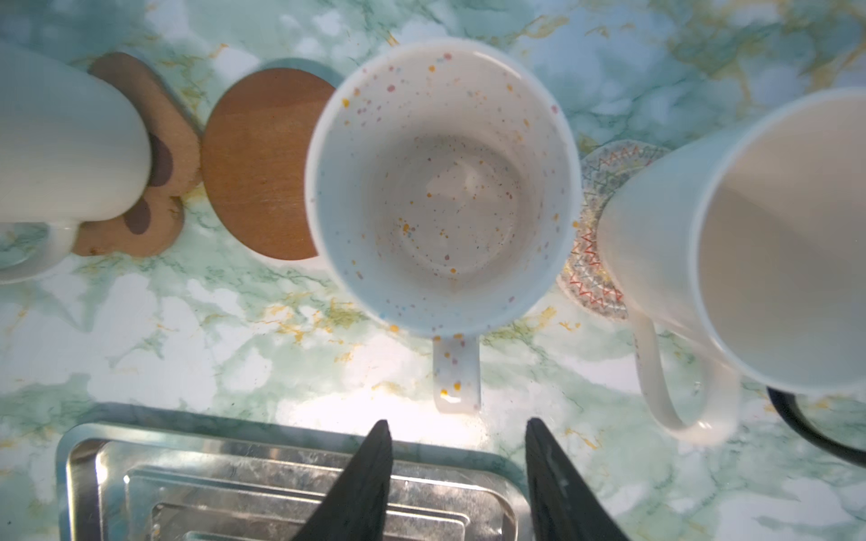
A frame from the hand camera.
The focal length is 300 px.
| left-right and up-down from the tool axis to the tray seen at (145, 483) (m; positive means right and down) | -0.231, 0.152 |
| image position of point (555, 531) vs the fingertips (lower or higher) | lower |
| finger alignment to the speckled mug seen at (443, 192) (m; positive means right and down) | -0.005, -0.041 |
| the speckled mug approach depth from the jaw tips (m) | 0.124 |
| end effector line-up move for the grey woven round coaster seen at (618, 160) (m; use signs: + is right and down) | 0.101, -0.058 |
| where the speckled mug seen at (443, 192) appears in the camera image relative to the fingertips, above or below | above |
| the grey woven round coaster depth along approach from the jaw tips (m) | 0.131 |
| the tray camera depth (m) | 0.229 |
